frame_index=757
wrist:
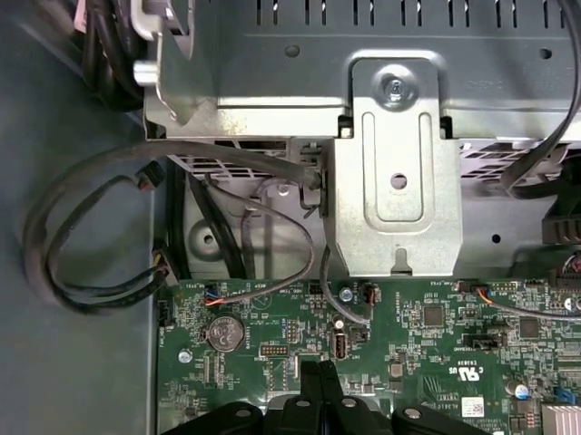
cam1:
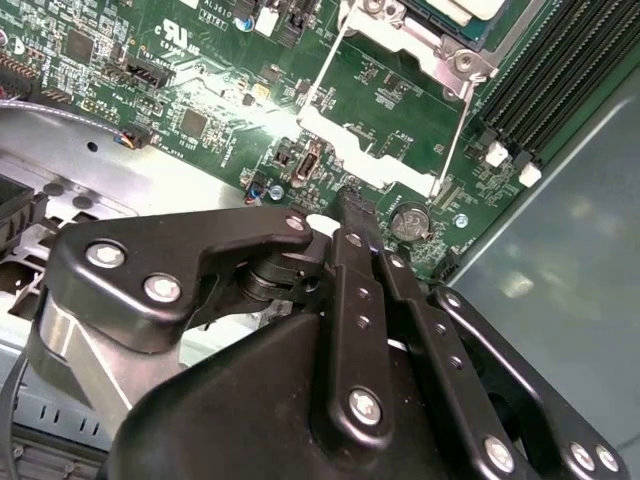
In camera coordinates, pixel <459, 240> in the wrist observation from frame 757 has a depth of 0.133 metres.
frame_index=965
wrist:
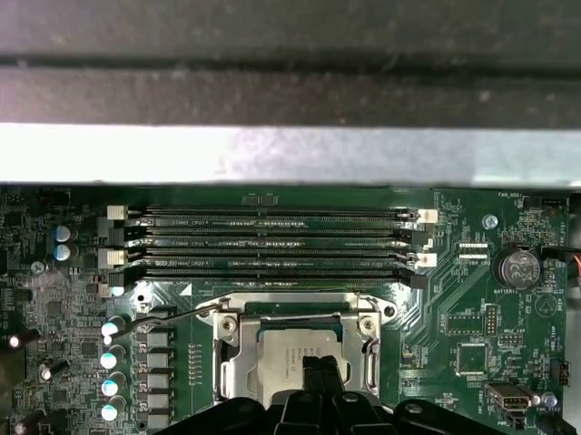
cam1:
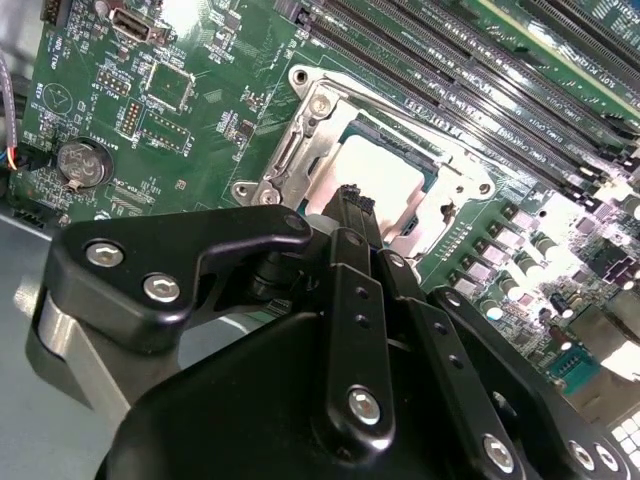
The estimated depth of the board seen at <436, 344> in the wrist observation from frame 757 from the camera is 0.211 metres.
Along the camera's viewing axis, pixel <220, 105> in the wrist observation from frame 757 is 0.136 metres out.
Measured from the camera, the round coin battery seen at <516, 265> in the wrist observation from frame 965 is 0.179 metres away.
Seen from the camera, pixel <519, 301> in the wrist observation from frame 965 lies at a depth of 0.187 metres.
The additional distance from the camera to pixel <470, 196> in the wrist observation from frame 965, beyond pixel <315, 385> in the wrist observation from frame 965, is 0.053 metres.
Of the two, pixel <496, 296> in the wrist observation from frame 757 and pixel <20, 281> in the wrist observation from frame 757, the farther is pixel <496, 296> in the wrist observation from frame 757.
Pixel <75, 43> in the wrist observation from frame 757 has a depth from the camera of 0.128 metres.
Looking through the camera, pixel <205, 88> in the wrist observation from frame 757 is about 0.117 metres away.
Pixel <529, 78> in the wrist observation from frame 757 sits 0.138 metres from the camera.
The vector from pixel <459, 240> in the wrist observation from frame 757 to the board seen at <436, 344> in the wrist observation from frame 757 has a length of 0.104 metres.
